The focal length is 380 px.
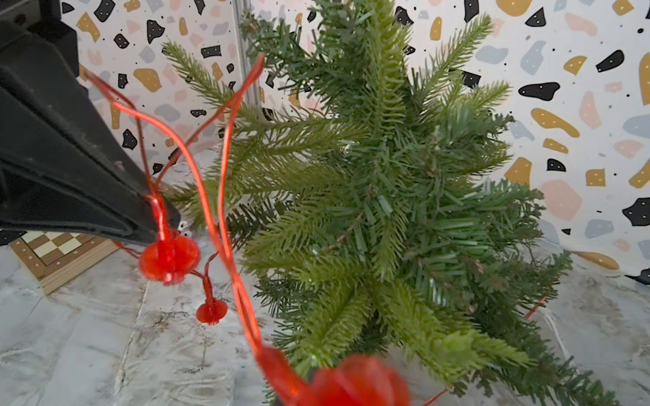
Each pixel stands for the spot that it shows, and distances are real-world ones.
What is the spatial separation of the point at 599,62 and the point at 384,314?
489 mm

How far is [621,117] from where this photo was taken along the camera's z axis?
0.508 metres

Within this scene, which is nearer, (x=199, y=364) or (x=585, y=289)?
(x=199, y=364)

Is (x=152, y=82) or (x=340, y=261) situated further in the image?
(x=152, y=82)

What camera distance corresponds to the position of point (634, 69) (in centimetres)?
47.7

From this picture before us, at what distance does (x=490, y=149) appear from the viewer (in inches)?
10.89

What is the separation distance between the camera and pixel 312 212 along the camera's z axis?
20.9 centimetres

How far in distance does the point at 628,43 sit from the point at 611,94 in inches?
2.32

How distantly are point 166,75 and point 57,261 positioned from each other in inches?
16.61

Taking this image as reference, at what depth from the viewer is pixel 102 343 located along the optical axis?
1.569 ft

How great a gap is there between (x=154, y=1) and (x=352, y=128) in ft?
2.286

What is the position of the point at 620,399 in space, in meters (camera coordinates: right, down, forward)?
(0.305, 0.189, 0.433)

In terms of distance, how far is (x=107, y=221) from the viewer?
0.146 meters

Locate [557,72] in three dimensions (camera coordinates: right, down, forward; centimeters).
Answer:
(31.6, -16.9, 53.0)

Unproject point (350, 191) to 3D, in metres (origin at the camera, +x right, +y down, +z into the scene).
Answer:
(0.013, -0.007, 0.209)

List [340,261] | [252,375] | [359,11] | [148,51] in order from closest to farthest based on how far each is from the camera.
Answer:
1. [359,11]
2. [340,261]
3. [252,375]
4. [148,51]

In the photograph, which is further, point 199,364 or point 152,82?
point 152,82

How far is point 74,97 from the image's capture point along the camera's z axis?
0.128 m

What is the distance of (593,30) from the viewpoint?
19.07 inches

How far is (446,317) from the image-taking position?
19.1 cm

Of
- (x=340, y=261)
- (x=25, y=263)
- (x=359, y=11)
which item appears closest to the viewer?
(x=359, y=11)

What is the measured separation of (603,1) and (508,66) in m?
0.126

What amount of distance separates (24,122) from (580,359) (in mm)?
552
